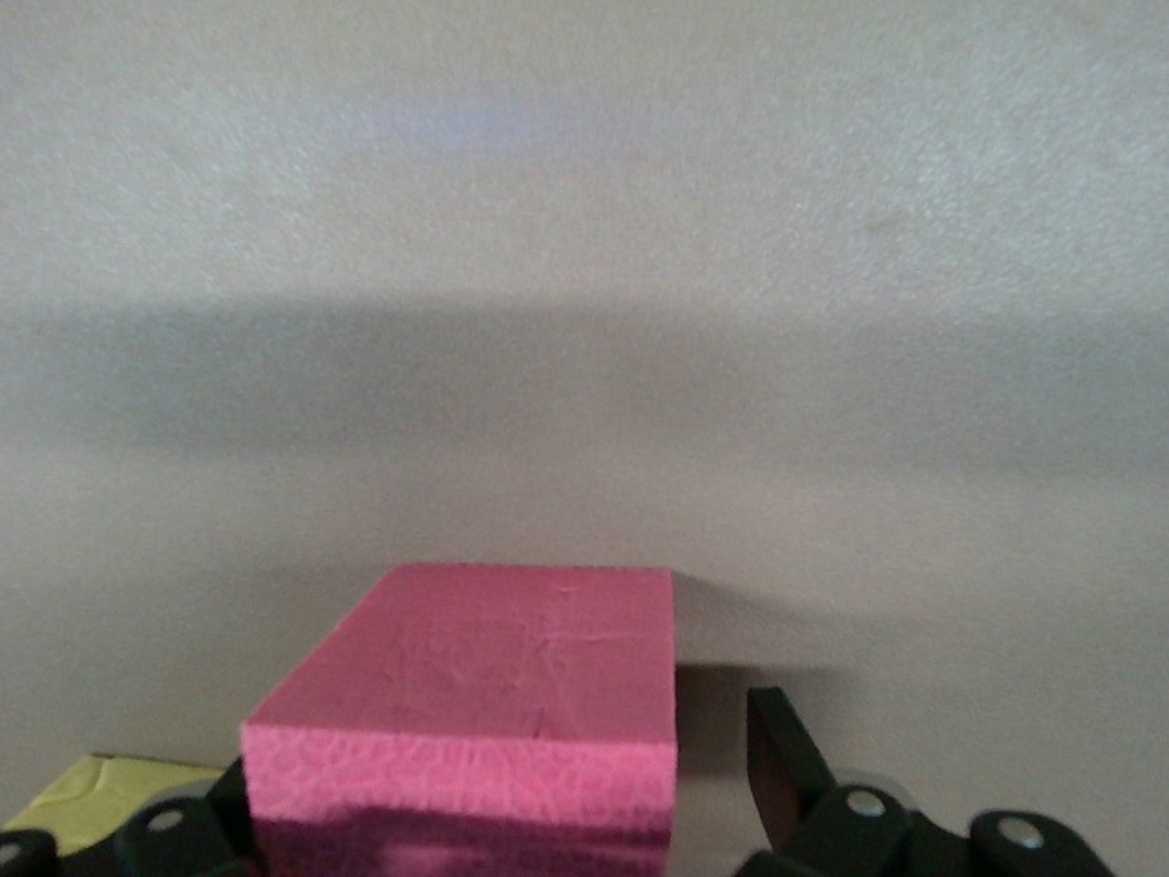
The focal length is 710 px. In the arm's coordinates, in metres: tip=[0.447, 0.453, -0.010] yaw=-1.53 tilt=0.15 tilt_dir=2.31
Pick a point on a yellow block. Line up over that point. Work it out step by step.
Yellow block: pixel (99, 793)
Going straight down, the gripper lands at: (542, 698)
Error right in the image ≈ -0.106 m
Error up in the image ≈ -0.024 m
Image right, in the arm's axes = (cos(yaw), sin(yaw)) = (cos(-1.53), sin(-1.53)) = (0.041, -0.999)
Image up, in the arm's axes = (-sin(yaw), cos(yaw)) = (0.999, 0.041)
Move = error right × image right + error up × image up = -0.106 × (0.041, -0.999) + (-0.024) × (0.999, 0.041) = (-0.028, 0.105) m
New position = tip + move = (0.447, 0.453) + (-0.028, 0.105) = (0.419, 0.558) m
Length of the move = √((-0.028)² + 0.105²) = 0.109 m
Already lined up (within 0.02 m)? 0.109 ≥ 0.02, so no
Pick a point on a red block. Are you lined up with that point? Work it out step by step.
Red block: pixel (477, 726)
Going straight down, the gripper lands at: (542, 698)
Error right in the image ≈ 0.002 m
Error up in the image ≈ 0.033 m (as if seen from straight overhead; perspective puts the point's pixel below the landing spot)
Image right, in the arm's axes = (cos(yaw), sin(yaw)) = (cos(-1.53), sin(-1.53)) = (0.041, -0.999)
Image up, in the arm's axes = (-sin(yaw), cos(yaw)) = (0.999, 0.041)
Move = error right × image right + error up × image up = 0.002 × (0.041, -0.999) + 0.033 × (0.999, 0.041) = (0.033, -0.001) m
New position = tip + move = (0.447, 0.453) + (0.033, -0.001) = (0.480, 0.452) m
Length of the move = √(0.033² + (-0.001)²) = 0.033 m
Lined up (within 0.02 m)? 0.033 ≥ 0.02, so no
